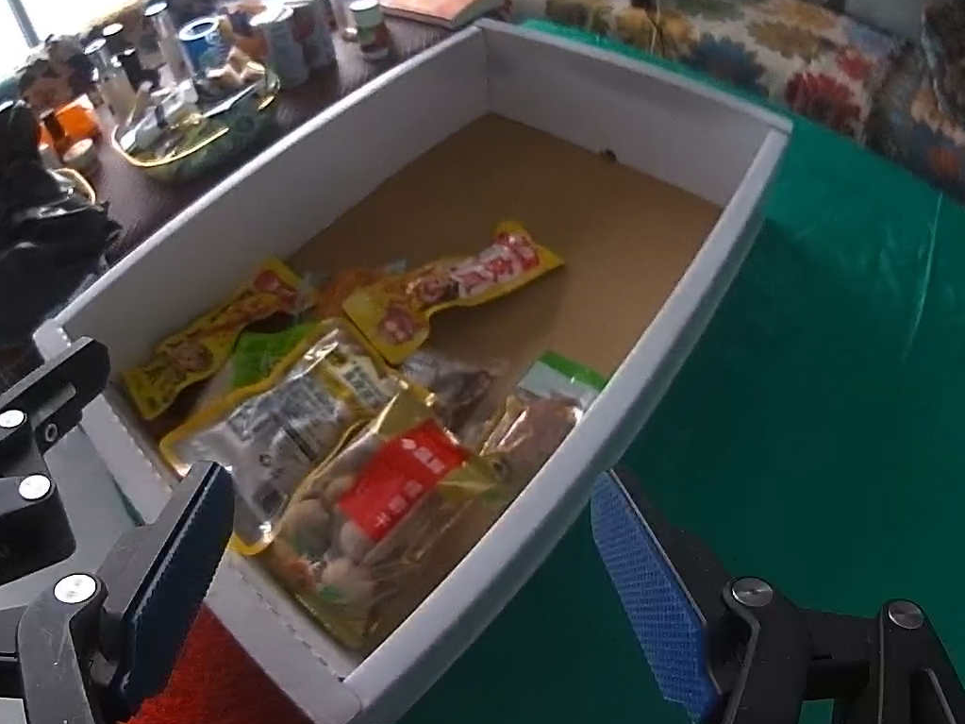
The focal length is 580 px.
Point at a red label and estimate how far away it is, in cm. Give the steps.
Position in the image: (404, 476)
Edges: (349, 524), (446, 431)
Span in pixels = √((446 − 349)² + (524 − 431)²) = 134 px
Actual span ≈ 6.9 cm
Distance = focal length × actual span / span in pixels = 580 × 6.9 / 134 = 29.9 cm
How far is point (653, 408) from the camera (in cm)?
35.2
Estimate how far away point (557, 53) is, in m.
0.478
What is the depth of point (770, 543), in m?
0.281
